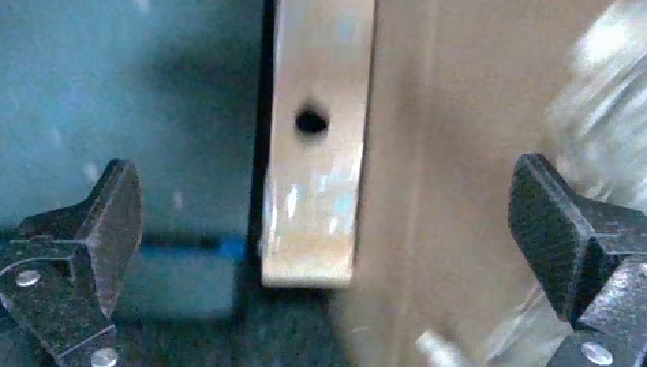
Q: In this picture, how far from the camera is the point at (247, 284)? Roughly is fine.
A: 0.34 meters
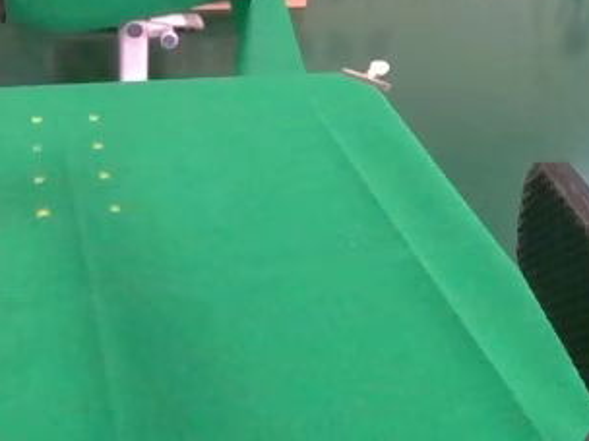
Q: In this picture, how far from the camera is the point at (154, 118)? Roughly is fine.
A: 1.07 meters
